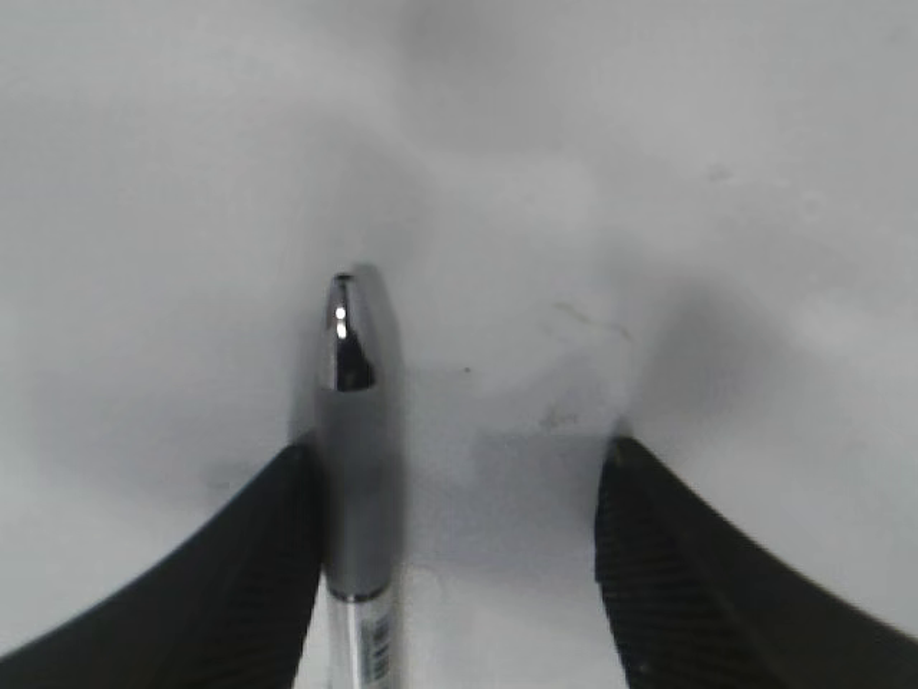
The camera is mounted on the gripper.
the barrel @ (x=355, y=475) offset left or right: 1.6 cm left
